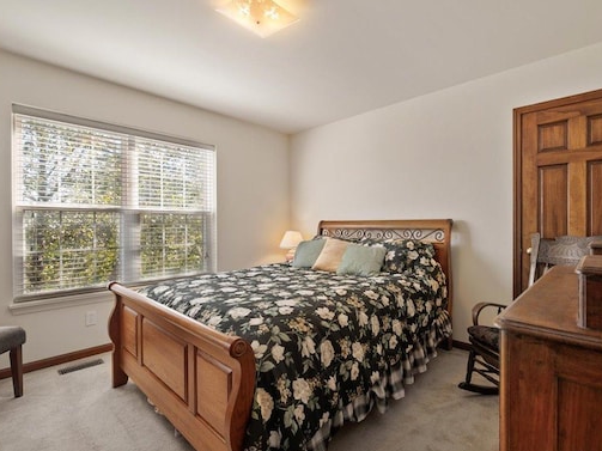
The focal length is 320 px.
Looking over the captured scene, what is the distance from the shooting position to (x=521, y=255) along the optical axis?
2.55 meters

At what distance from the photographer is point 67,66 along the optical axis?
9.56ft

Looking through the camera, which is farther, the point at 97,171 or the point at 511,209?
the point at 97,171

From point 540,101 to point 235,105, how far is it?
9.84 ft

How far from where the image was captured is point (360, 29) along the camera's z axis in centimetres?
218

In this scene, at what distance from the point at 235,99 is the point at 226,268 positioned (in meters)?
1.96

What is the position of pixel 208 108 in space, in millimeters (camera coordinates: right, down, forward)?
(-1043, -1357, 3795)

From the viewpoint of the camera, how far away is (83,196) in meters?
3.11

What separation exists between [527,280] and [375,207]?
1.69 meters

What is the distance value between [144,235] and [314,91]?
2.30 metres

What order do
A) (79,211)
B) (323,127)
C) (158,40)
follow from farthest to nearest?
1. (323,127)
2. (79,211)
3. (158,40)

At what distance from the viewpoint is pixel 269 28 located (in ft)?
6.94

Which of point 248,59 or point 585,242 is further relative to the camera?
point 248,59

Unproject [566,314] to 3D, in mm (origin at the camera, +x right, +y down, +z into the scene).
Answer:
(583, 194, 647)

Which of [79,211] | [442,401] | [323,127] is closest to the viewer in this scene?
[442,401]

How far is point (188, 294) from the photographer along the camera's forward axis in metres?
2.10

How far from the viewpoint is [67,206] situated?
9.94 ft

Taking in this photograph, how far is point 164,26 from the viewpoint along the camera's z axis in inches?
89.2

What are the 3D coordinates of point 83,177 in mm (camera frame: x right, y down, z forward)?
(-1975, -439, 3110)

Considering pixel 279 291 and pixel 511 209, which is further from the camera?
pixel 511 209

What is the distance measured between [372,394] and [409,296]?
0.78 meters

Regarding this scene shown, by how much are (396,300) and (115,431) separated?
191 cm

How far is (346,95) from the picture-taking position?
10.8 ft
